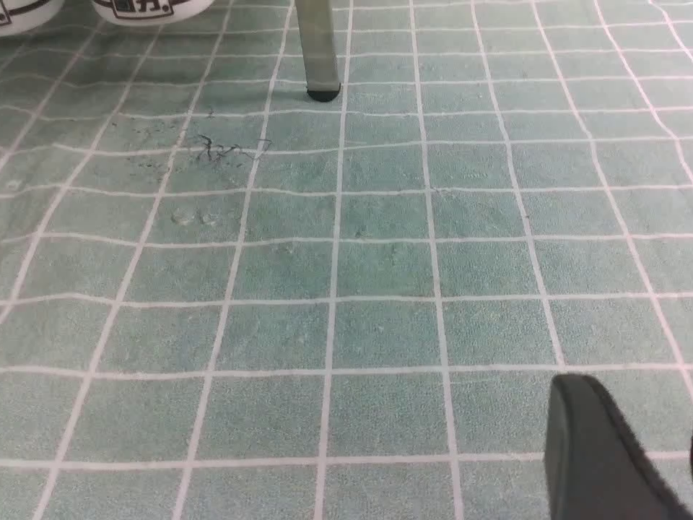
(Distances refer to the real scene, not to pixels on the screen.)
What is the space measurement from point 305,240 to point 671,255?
0.18 meters

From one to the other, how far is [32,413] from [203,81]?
0.27m

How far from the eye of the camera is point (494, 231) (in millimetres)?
324

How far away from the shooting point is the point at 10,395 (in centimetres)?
26.3

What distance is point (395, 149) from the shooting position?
0.38 metres

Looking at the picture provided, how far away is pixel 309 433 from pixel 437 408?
5.0 cm

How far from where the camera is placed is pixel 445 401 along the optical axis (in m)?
0.25

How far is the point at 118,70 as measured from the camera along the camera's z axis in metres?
0.47

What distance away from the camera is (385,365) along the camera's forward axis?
266 millimetres

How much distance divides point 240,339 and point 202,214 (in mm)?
89

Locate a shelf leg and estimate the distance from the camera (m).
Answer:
[317, 50], 0.401 m

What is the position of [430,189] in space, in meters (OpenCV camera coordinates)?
(0.046, -0.038, 0.352)

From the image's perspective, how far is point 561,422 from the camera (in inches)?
3.84

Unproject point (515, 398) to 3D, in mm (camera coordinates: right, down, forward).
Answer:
(66, 54, 252)

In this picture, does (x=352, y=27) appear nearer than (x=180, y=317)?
No

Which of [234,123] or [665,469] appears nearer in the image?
[665,469]

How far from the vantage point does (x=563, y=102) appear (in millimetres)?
413
